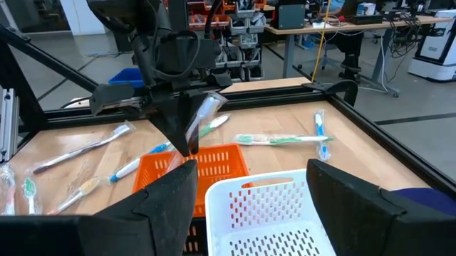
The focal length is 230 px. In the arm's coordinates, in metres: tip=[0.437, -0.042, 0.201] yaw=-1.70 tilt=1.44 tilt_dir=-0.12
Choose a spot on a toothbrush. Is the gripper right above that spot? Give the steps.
Toothbrush: pixel (90, 184)
Where the gripper would land: below the picture
Offset right in the picture: about -0.250 m
Offset up in the picture: about 0.199 m
Picture right, in the arm's axes = (cos(yaw), sin(yaw)) = (cos(-1.70), sin(-1.70)) = (-0.129, -0.992)
Picture up, in the arm's axes = (-sin(yaw), cos(yaw)) = (0.992, -0.129)
Move = offset right * picture right + offset up * picture up = -0.250 * (-0.129, -0.992) + 0.199 * (0.992, -0.129) = (0.230, 0.222) m
Goal = tip + move = (0.437, -0.042) + (0.230, 0.222) = (0.667, 0.180) m
Distance to move = sqrt(0.230^2 + 0.222^2) = 0.320 m
Lined up (within 0.02 m)? 0.320 >= 0.02, so no
